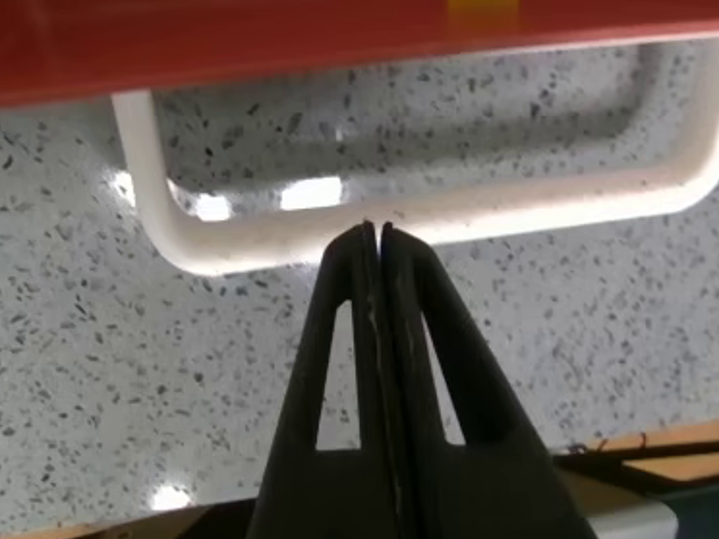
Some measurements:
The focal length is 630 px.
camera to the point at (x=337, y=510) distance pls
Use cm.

7.1 cm

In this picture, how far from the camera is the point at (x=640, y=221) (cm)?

21.1 cm

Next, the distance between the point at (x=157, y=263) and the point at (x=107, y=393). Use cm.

4.8 cm

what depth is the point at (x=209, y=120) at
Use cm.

15.8 cm

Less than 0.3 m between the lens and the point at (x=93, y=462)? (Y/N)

Y

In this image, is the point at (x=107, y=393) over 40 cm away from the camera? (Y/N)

N

